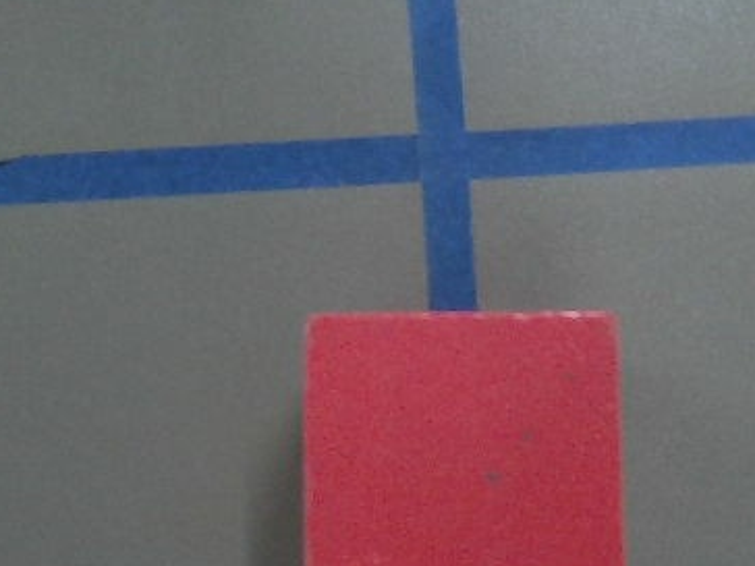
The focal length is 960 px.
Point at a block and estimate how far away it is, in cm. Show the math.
Location: (465, 506)
Edges: (305, 476), (619, 476)
Apparent size = 619 - 305 = 314 px
Actual size ~ 4.9 cm
Distance from the camera = focal length * actual size / apparent size = 960 * 4.9 / 314 = 15.0 cm
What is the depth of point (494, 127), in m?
0.201
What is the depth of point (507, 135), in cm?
20.0
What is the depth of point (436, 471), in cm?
15.0
